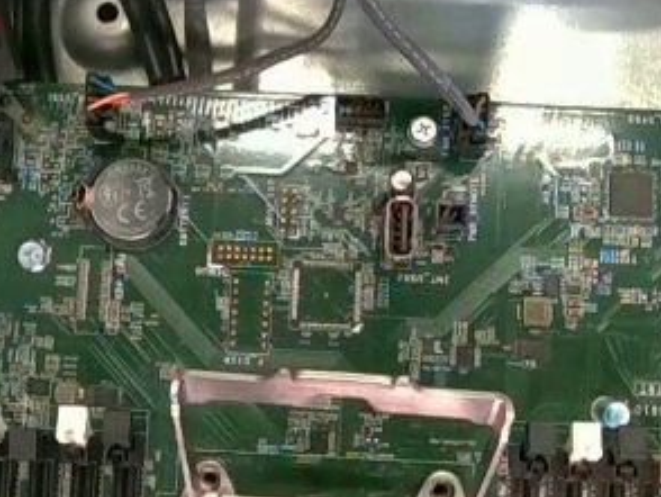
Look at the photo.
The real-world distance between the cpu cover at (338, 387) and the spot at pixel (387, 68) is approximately nine centimetres.
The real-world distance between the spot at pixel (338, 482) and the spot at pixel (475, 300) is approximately six centimetres.
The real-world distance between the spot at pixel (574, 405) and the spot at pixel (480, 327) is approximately three centimetres.
